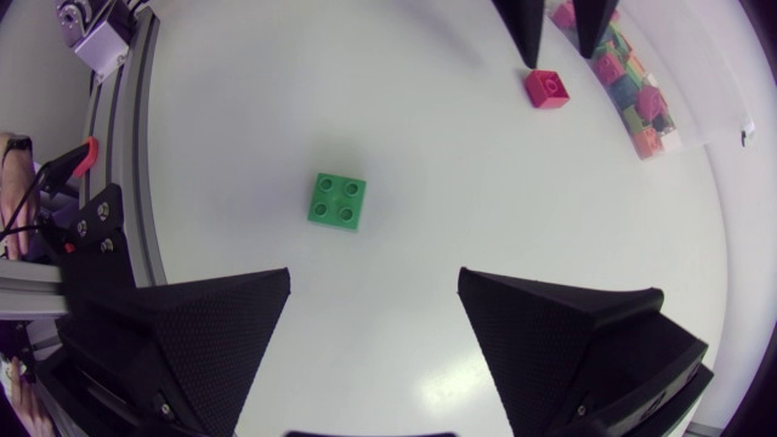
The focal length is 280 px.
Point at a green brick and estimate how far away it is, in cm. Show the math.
Pixel: (338, 192)
Edge pixels: (312, 196), (360, 205)
Size in pixels = √((360 - 312)² + (205 - 196)²) = 49 px
Physical size ≈ 3.1 cm
Depth = focal length · physical size / size in pixels = 280 · 3.1 / 49 = 17.7 cm
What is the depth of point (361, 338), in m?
0.17
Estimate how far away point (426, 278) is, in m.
0.18
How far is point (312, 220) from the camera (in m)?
0.17
